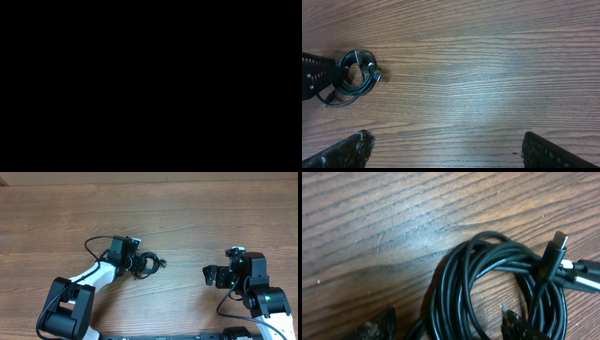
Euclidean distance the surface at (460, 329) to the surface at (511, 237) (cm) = 8.2
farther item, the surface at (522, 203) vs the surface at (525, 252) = surface at (522, 203)
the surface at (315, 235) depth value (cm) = 9.4
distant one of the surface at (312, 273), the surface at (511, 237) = surface at (511, 237)
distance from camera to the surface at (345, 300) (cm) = 9.4
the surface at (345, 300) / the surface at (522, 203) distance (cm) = 14.8
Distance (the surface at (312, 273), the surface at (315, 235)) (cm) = 2.2
